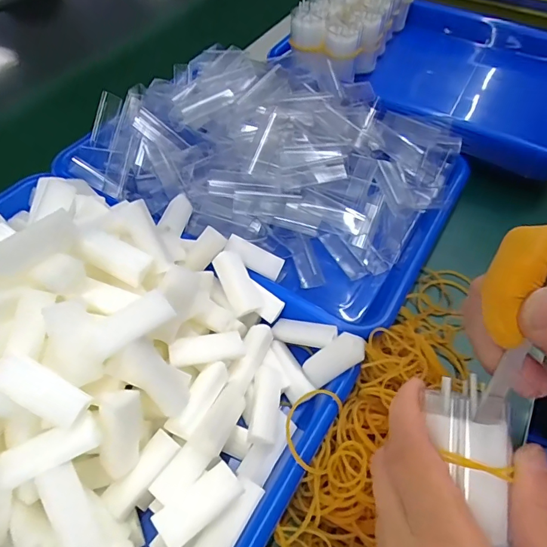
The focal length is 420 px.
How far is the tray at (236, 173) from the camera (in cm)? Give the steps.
Opposite edges: (102, 102), (415, 281)
Physical size ≈ 33.5 cm
Size in the image = √((415 − 102)² + (281 − 102)²) = 361 px
Distance = focal length × physical size ÷ size in the image = 420 × 33.5 ÷ 361 = 39.0 cm
